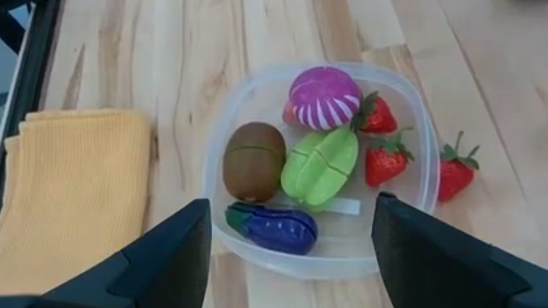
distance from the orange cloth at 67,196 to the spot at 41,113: 3.5 in
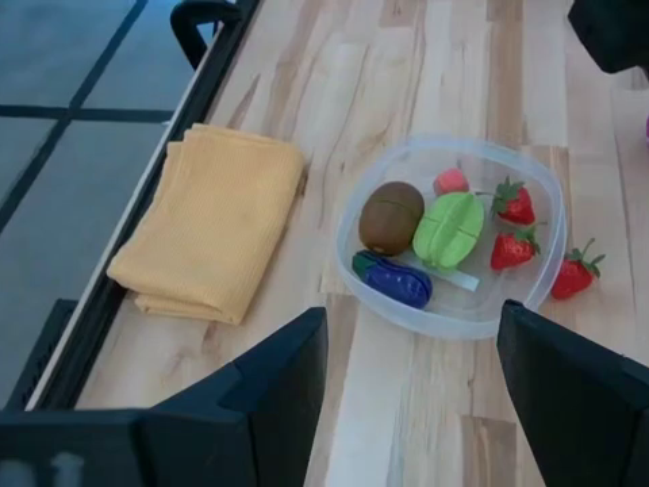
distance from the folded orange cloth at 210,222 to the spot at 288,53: 10.8 in
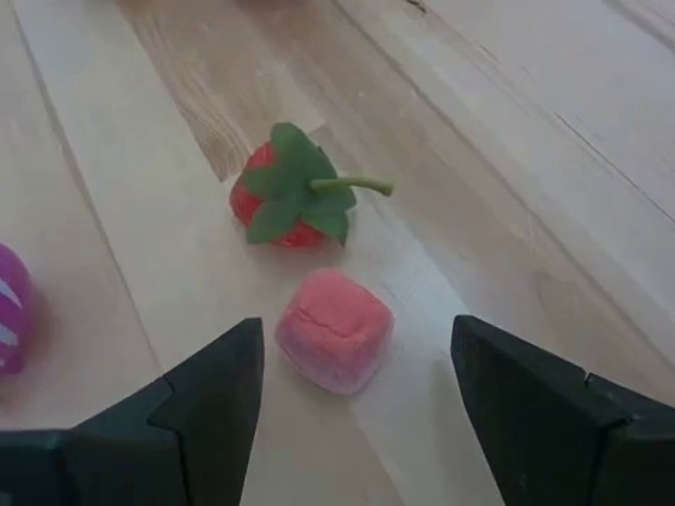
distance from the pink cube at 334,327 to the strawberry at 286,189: 1.5 in
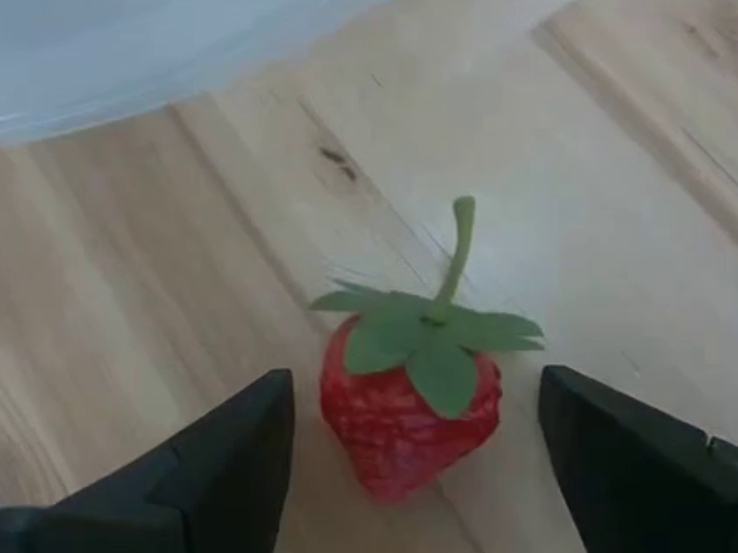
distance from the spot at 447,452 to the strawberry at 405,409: 0.5 in
